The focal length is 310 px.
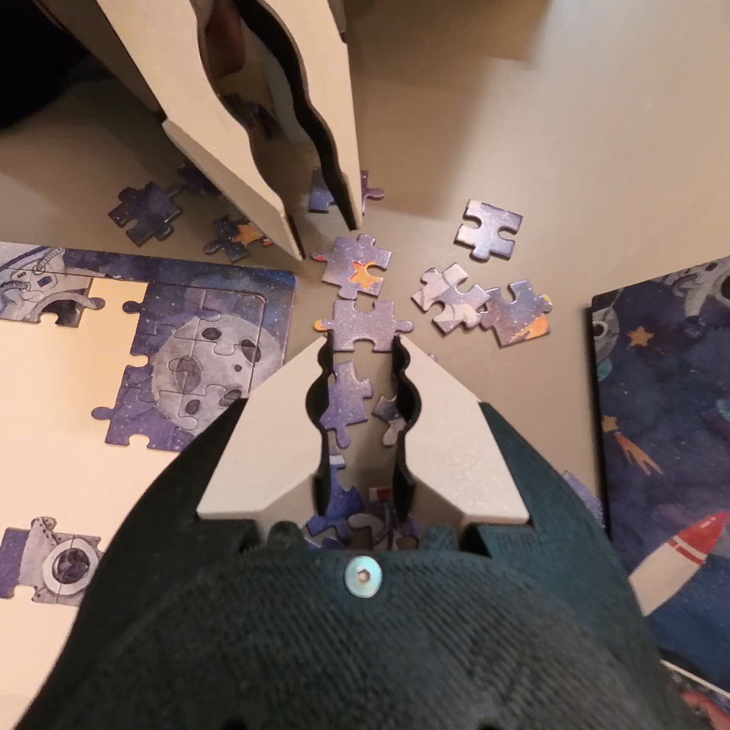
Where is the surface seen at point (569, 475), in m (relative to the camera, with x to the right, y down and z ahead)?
(0.096, 0.052, 0.143)

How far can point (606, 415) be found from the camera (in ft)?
0.47

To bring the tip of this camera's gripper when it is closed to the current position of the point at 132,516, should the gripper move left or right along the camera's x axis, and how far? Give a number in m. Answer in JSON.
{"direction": "left", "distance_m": 0.047}

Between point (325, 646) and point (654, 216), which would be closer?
point (325, 646)

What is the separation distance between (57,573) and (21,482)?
4.5 centimetres

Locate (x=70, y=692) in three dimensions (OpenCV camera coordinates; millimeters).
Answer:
(-40, 44, 41)

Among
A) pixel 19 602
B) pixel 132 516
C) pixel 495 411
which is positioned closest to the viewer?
pixel 132 516

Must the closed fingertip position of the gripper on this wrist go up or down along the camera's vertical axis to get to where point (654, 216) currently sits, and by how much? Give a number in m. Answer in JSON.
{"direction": "up", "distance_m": 0.068}

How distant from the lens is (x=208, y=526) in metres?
0.06

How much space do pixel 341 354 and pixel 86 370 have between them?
0.419ft

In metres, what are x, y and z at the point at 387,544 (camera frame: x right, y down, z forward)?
(0.010, 0.081, 0.138)

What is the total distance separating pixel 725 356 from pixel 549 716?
141mm

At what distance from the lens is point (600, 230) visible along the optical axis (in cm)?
16.8

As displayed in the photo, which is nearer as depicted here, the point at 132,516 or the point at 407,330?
the point at 132,516

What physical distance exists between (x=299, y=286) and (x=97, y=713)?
0.497ft

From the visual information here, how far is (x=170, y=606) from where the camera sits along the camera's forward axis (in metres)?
0.05

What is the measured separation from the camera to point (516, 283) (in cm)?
16.2

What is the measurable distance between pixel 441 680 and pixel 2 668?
0.20 meters

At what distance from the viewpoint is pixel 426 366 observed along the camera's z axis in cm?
10.9

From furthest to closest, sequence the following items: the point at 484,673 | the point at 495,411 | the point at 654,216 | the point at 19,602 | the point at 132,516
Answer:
1. the point at 654,216
2. the point at 19,602
3. the point at 495,411
4. the point at 132,516
5. the point at 484,673

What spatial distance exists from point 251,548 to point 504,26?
12.15 inches

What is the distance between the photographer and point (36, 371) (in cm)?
15.3

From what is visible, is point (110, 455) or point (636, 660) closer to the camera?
point (636, 660)

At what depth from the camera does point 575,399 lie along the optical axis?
0.496 ft

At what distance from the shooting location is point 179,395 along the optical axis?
15.1cm

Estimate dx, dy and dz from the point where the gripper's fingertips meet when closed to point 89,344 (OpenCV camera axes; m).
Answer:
(-0.140, 0.004, 0.003)

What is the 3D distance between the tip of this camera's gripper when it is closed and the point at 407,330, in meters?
0.02
